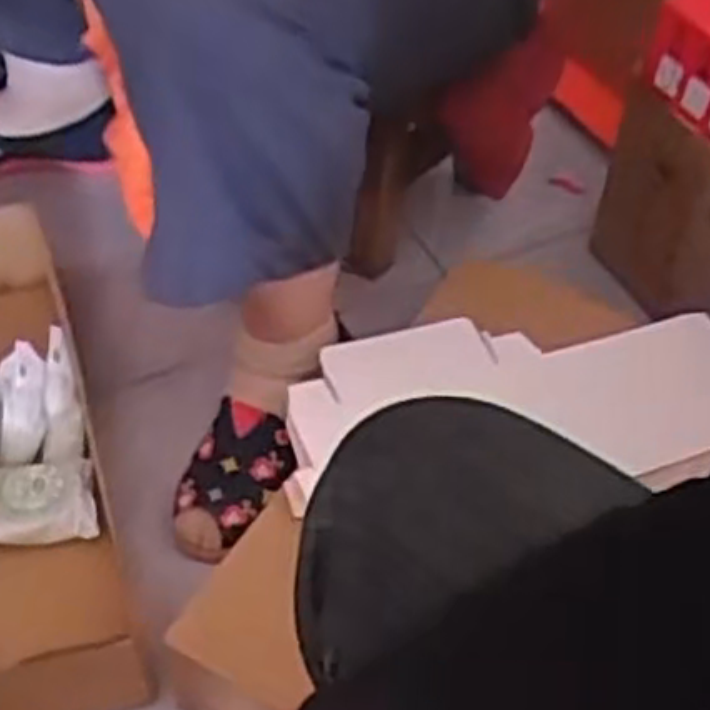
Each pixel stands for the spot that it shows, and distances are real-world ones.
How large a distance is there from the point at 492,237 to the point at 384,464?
0.792 metres

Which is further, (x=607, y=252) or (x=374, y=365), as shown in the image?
(x=607, y=252)

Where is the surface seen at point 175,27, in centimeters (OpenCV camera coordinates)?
(-9.1, -16.5, 63.4)

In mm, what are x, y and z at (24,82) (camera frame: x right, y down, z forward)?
(-310, -251, 1159)

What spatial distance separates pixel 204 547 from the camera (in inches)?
36.34

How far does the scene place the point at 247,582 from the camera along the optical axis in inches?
31.85

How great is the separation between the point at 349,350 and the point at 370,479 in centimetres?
42.7

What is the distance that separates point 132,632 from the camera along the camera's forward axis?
2.548 feet

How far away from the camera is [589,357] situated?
37.24 inches

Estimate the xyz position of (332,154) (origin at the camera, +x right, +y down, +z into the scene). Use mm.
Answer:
(-13, -120, 744)

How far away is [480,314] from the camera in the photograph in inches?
38.35

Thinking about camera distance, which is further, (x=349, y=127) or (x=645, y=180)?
(x=645, y=180)

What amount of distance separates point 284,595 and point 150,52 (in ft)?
1.186

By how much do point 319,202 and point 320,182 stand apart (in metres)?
0.016

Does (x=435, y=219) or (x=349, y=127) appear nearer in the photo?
(x=349, y=127)

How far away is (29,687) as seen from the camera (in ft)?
2.531

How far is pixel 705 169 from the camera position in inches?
38.54

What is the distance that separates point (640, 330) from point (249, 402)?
0.320 m

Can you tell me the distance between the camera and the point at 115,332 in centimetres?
116.8

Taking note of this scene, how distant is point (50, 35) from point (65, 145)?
0.429 feet

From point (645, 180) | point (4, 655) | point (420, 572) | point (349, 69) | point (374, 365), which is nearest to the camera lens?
point (420, 572)

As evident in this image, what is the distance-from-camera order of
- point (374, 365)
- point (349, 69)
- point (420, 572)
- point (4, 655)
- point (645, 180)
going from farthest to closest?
point (645, 180), point (374, 365), point (4, 655), point (349, 69), point (420, 572)

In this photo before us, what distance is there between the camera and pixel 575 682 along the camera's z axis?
0.354m
